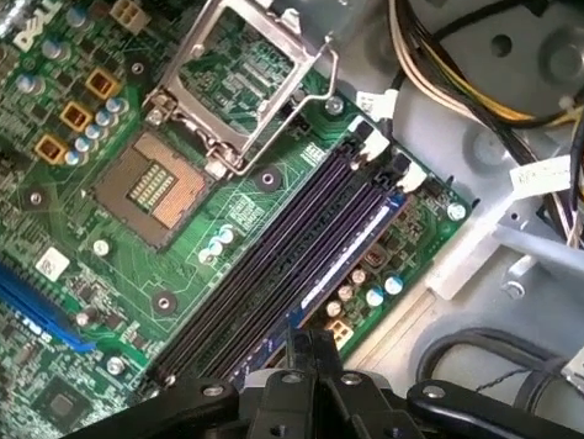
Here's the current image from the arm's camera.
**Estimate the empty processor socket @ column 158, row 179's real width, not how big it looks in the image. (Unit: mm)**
about 40 mm

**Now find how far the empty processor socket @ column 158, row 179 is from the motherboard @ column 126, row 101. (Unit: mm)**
about 37 mm

